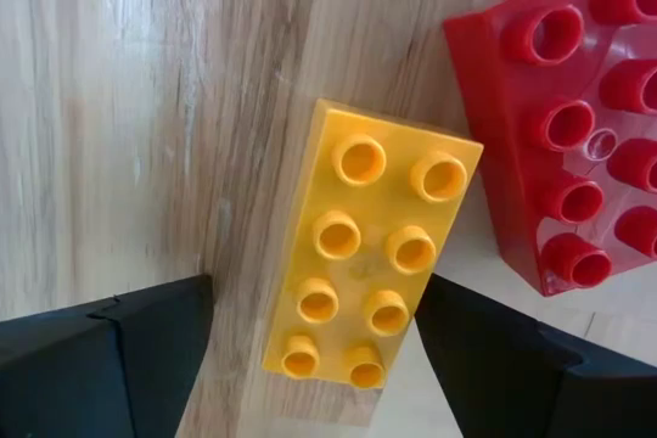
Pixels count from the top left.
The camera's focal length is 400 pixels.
- How do I get my jaws over to the red block at pixel (556, 59)? Need all three directions.
- 0.035 m right, 0.059 m up, 0.028 m back.
